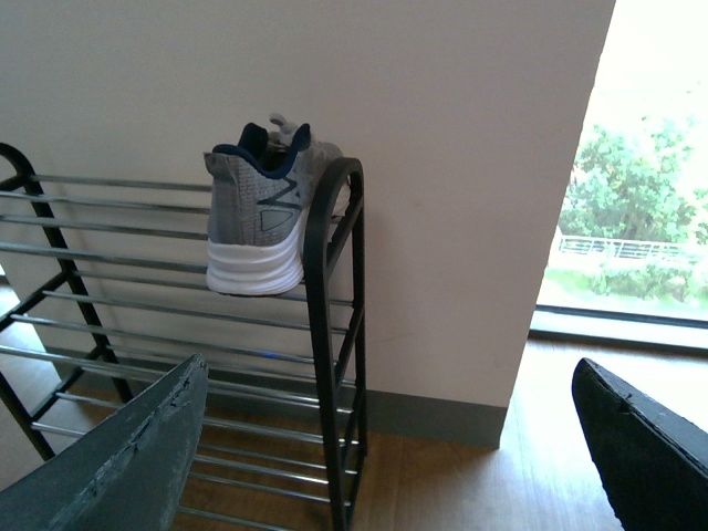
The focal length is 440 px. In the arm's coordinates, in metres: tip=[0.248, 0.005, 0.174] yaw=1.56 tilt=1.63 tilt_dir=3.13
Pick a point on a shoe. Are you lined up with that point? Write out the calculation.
Shoe: pixel (260, 228)
Spot straight below the gripper: below the image
Gap right in the image ≈ -0.079 m
Gap up in the image ≈ 0.229 m
Image right, in the arm's axes = (cos(yaw), sin(yaw)) = (cos(1.56), sin(1.56)) = (0.011, 1.000)
Image up, in the arm's axes = (-sin(yaw), cos(yaw)) = (-1.000, 0.011)
Move = gap right × image right + gap up × image up = -0.079 × (0.011, 1.000) + 0.229 × (-1.000, 0.011) = (-0.230, -0.076) m
Goal = tip + move = (0.248, 0.005) + (-0.230, -0.076) = (0.018, -0.071) m
Distance to move = √((-0.230)² + (-0.076)²) = 0.242 m
Lined up (within 0.02 m)? 0.242 ≥ 0.02, so no
